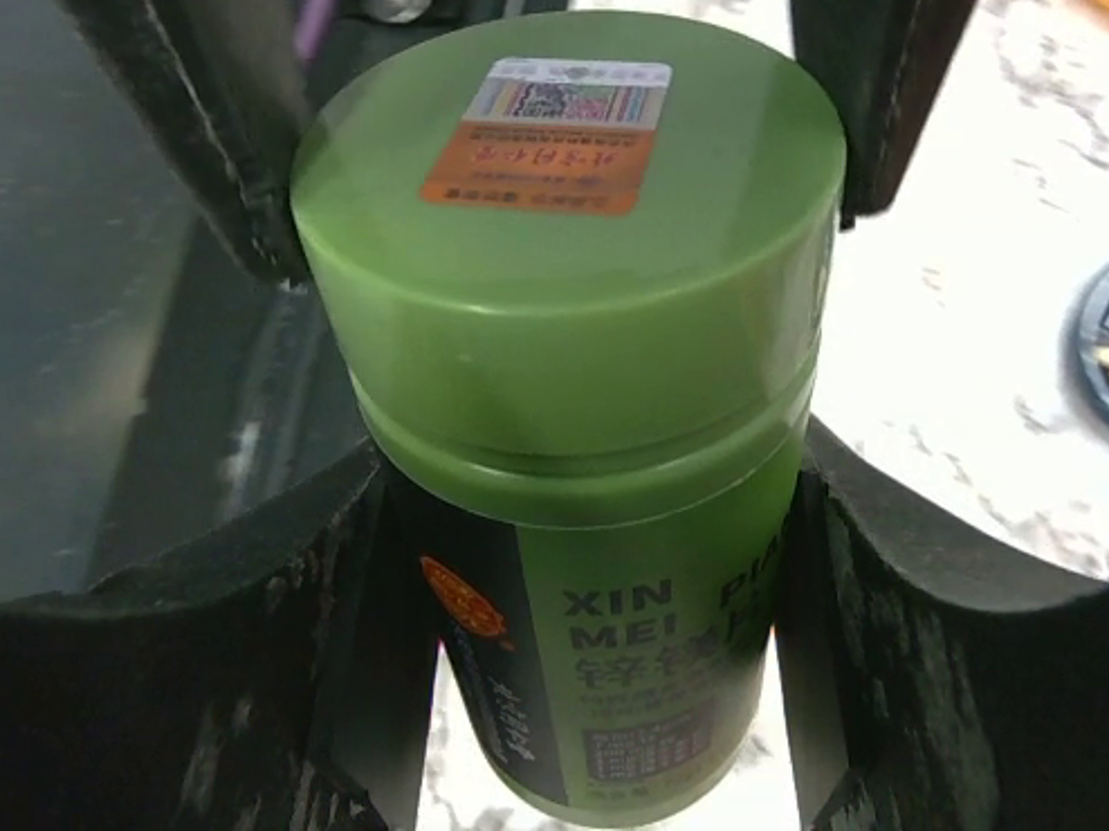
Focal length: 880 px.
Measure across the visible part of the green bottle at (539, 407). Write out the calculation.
Actual size ≈ 4.4 cm
Edge pixels: (353, 381), (800, 445)
Size in the image = √((800 - 353)² + (445 - 381)²) = 452 px
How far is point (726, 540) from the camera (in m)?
0.088
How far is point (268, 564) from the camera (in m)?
0.078
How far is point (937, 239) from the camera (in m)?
0.334
